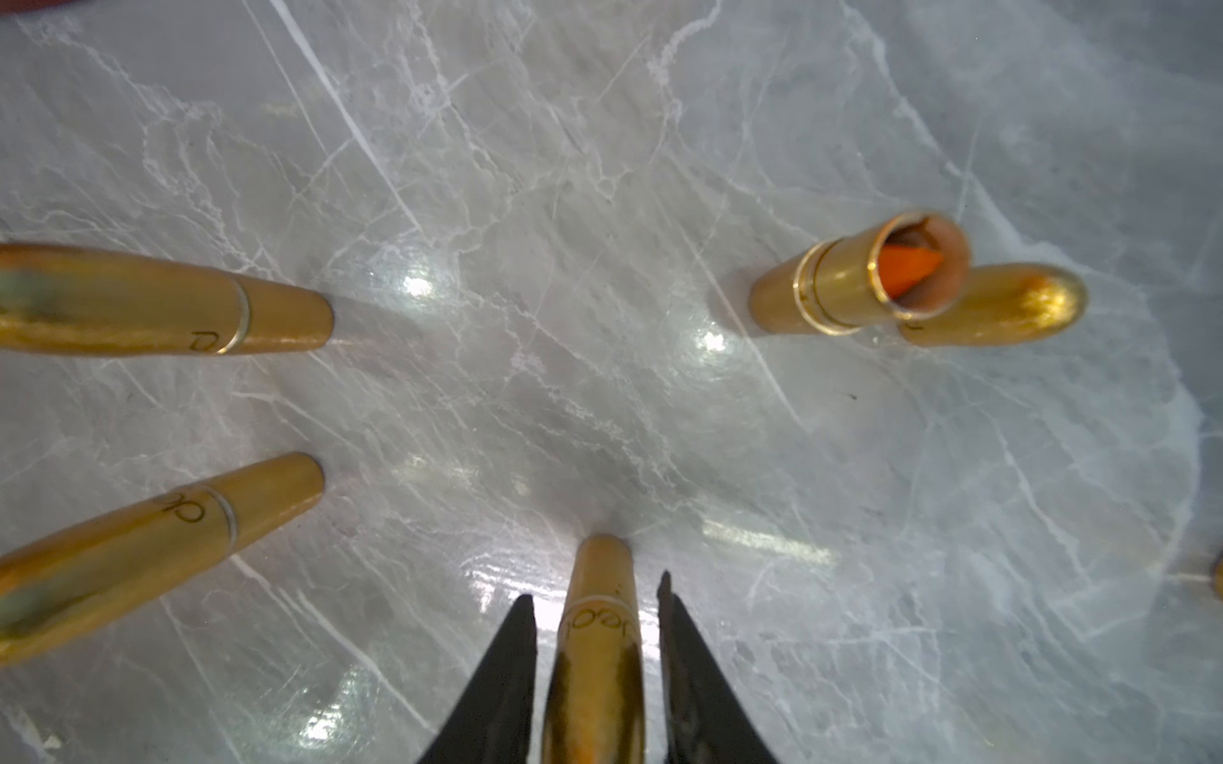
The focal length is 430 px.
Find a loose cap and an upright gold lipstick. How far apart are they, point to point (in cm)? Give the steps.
Loose cap: pixel (992, 304), depth: about 9.8 cm
Upright gold lipstick: pixel (598, 635), depth: about 8.5 cm
Offset in the image plane: about 11.0 cm
Depth offset = 9.8 - 8.5 = 1.3 cm
Distance = sqrt(offset in the image plane^2 + depth offset^2) = sqrt(11.0^2 + 1.3^2) = 11.1 cm
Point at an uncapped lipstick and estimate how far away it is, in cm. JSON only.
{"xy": [860, 284], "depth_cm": 7.5}
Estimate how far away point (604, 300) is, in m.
0.129
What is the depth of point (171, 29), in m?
0.131
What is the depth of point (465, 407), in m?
0.133
